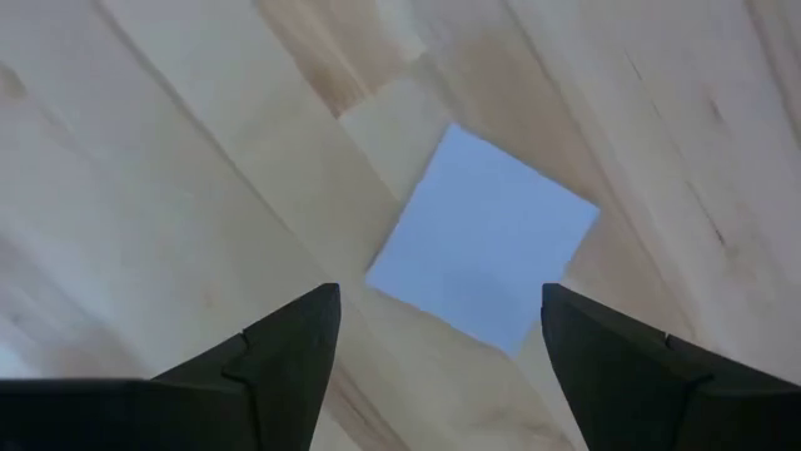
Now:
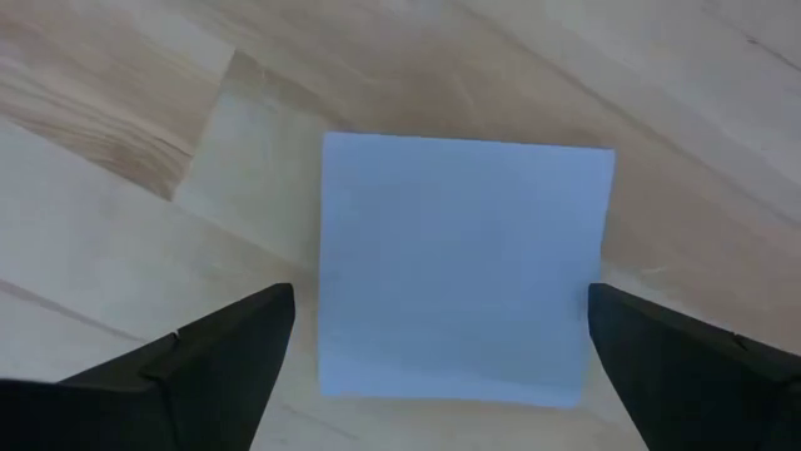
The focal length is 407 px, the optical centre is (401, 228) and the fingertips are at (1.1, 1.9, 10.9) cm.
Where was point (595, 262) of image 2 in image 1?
[559, 269]
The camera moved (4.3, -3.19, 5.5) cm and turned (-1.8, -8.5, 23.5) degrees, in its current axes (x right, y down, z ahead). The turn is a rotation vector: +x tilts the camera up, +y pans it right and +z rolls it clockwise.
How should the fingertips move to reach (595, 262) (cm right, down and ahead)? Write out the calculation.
Match in image 1: (559, 269)
Lens distortion: small
Corrected for the turn = (559, 269) rotated by (1.8, 8.5, -23.5) degrees = (633, 175)
Parallax in y = 175 - 262 = -87 px
Pixels from centre = 175 - 228 = -53 px
Depth = (focal length × move down - pixels from centre × move ahead) / parallax = (407 × (-3.19) - (-53) × 5.5) / (-87) = (-1298.33 - (-291.5)) / (-87) = -1006.83 / (-87) = 11.6 cm
Right of the camera = (x - centre x) × depth / focal length = (595 - 401) × 11.6 / 407 = 5.5 cm
Down from the camera = (y - centre y) × depth / focal length = (262 - 228) × 11.6 / 407 = 1.0 cm
Offset = (right, down, depth) - fingertips = (5.5, 1.0, 11.6) - (1.1, 1.9, 10.9) = (4.4, -0.9, 0.7) cm
Between the fingers? maybe
